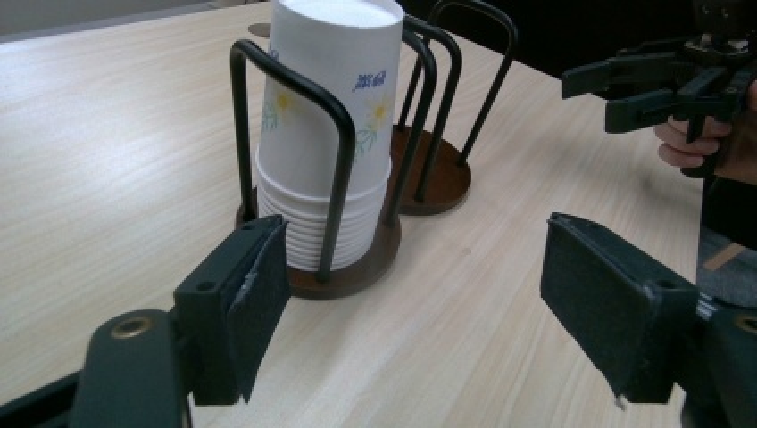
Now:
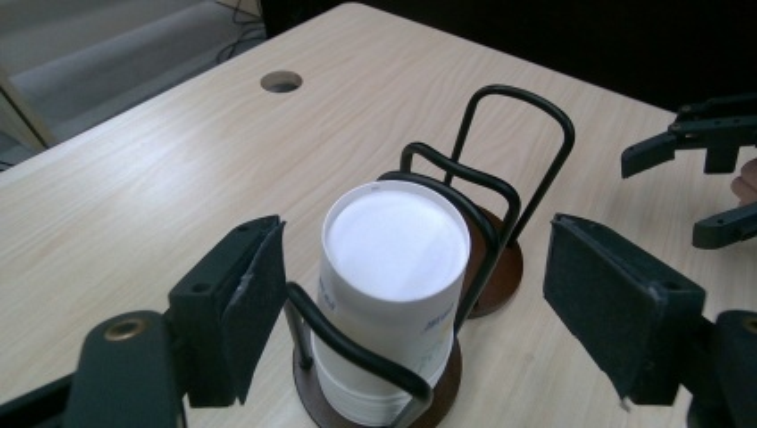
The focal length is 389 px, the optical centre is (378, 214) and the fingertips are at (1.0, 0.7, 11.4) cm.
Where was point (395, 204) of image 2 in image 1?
[341, 2]
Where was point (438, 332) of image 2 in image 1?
[372, 110]
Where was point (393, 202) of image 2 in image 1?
[339, 1]
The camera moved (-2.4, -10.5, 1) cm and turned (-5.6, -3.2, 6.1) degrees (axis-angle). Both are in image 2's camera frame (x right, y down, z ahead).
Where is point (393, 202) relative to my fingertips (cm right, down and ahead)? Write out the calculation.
Same point in image 1: (339, 1)
Lens distortion: small
With the camera's turn undone = (339, 1) rotated by (5.6, 3.2, -6.1) degrees = (333, -45)
Disparity in y = -45 − 202 = -247 px
Pixels from centre = -45 − 214 = -259 px
Depth = (focal length × move down − pixels from centre × move ahead) ÷ disparity = (389 × (-10.5) − (-259) × 1) ÷ (-247) = (-4084.5 − (-259)) ÷ (-247) = -3825.5 ÷ (-247) = 15.5 cm
Right of the camera = (x − centre x) × depth ÷ focal length = (393 − 378) × 15.5 ÷ 389 = 0.6 cm
Down from the camera = (y − centre y) × depth ÷ focal length = (202 − 214) × 15.5 ÷ 389 = -0.5 cm
From the fingertips = (right, down, depth) − fingertips = (0.6, -0.5, 15.5) − (1.0, 0.7, 11.4) = (-0.4, -1.2, 4.1) cm
Between the fingers? no
